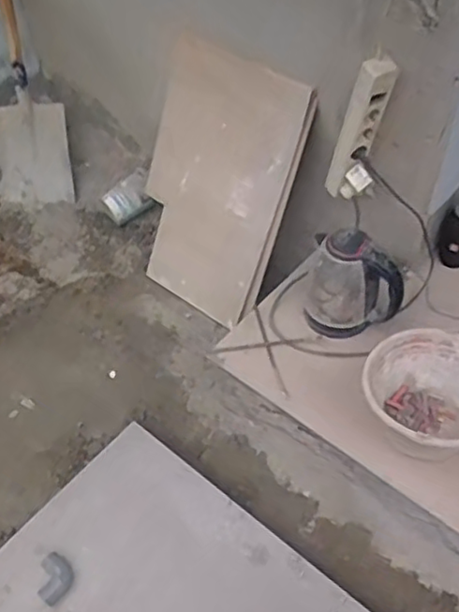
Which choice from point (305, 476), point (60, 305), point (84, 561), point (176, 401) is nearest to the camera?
point (84, 561)

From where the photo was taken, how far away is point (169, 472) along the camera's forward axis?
4.390ft

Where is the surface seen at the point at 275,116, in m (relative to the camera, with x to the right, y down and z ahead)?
(0.093, -0.386, 1.420)

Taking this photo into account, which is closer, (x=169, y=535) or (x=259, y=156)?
(x=169, y=535)

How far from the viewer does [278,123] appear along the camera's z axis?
1.422 metres

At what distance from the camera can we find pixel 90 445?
147.2cm

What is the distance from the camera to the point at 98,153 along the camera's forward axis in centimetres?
188.9

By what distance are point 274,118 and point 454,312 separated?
0.580m

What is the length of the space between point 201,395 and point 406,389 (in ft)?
1.517

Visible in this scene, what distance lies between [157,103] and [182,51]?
328 mm

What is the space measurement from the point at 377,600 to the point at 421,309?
0.621 metres

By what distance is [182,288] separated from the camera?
5.512 ft

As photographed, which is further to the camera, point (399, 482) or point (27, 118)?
point (27, 118)

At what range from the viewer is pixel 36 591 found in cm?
119.8

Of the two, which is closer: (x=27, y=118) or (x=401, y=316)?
(x=401, y=316)

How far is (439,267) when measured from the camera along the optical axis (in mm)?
1497

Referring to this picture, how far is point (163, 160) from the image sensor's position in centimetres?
168.3

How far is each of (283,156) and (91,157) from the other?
669mm

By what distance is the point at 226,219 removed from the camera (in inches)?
62.19

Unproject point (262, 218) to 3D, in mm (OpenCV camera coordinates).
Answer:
(73, -195, 1550)

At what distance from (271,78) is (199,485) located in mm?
835

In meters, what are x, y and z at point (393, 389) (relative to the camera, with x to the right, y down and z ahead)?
(0.327, 0.170, 1.339)

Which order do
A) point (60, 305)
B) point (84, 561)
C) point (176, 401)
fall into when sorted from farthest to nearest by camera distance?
point (60, 305) → point (176, 401) → point (84, 561)
